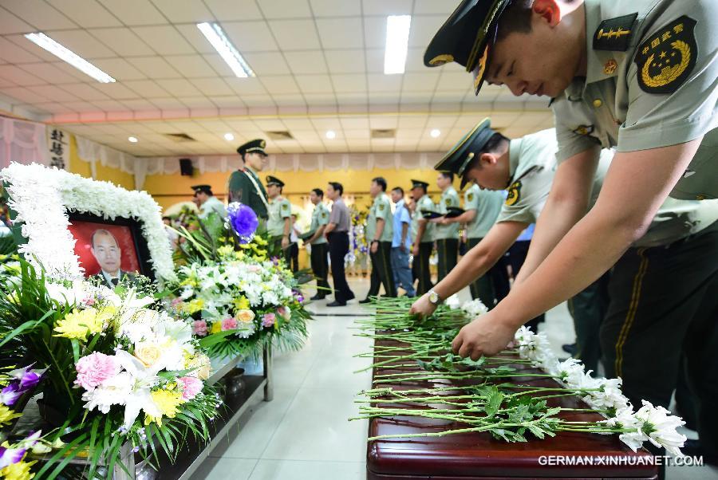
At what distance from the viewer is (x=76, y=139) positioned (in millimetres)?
7125

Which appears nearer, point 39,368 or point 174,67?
point 39,368

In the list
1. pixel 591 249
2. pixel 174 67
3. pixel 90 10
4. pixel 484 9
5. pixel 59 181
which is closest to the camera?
pixel 591 249

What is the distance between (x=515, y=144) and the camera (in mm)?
1668

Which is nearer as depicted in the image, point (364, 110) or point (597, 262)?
point (597, 262)

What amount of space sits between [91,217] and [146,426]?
2.89ft

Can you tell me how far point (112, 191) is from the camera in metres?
1.26

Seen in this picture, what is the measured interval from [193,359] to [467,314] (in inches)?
39.9

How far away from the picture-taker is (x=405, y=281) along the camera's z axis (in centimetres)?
476

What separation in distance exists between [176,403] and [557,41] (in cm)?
107

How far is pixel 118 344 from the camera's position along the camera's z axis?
2.20 feet

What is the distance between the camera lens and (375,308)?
153cm

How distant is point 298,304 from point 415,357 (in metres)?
0.99

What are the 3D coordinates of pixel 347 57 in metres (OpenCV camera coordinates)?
(-0.15, -2.35, 4.40)

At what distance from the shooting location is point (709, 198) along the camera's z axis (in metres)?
0.83

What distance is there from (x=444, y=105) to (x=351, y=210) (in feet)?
12.0

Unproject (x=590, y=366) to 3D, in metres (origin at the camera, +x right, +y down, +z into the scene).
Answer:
(1.27, 0.69, 1.88)

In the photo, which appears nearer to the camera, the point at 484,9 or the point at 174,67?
the point at 484,9

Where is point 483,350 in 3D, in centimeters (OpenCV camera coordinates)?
(25, 22, 69)

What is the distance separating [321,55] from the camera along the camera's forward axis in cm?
436

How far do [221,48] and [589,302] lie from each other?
460cm

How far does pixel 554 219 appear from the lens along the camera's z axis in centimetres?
103

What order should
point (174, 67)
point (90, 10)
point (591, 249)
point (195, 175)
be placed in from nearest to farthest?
point (591, 249) → point (90, 10) → point (174, 67) → point (195, 175)
